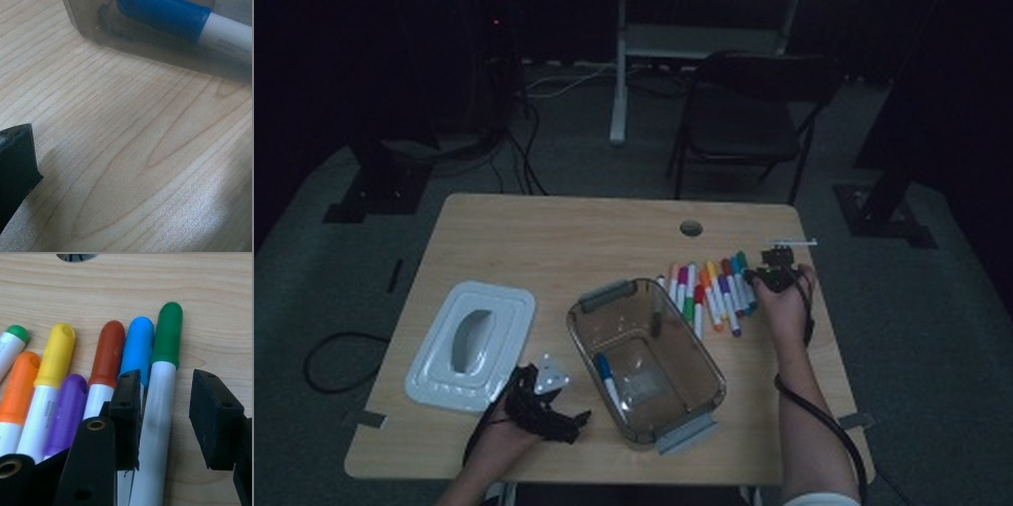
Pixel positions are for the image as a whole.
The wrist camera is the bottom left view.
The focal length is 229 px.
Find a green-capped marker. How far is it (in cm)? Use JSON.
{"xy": [160, 391], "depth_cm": 12.1}
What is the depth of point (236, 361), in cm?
14.0
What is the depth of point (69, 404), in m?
0.123
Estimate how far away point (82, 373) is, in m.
0.148
